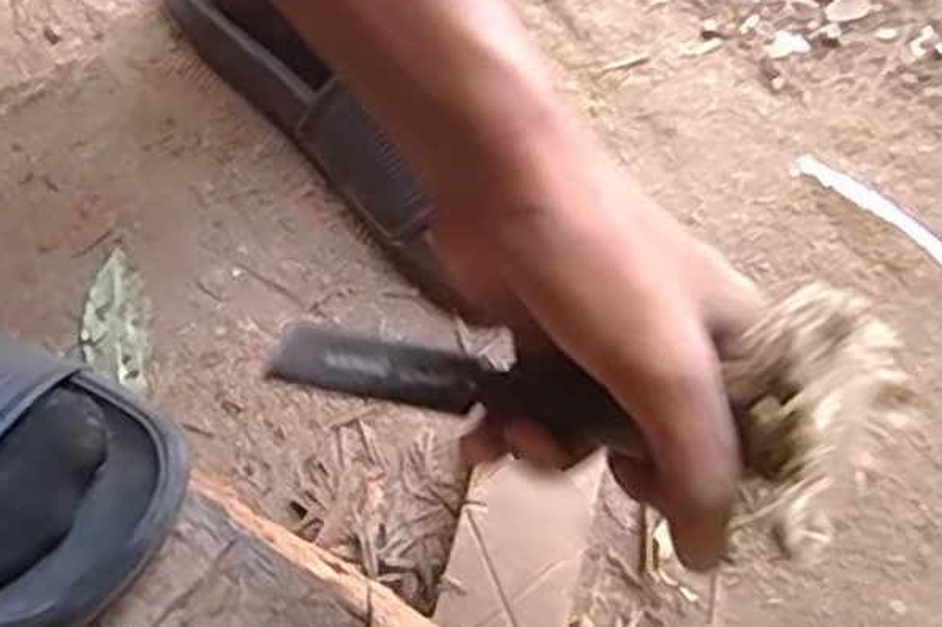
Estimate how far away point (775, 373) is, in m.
0.287
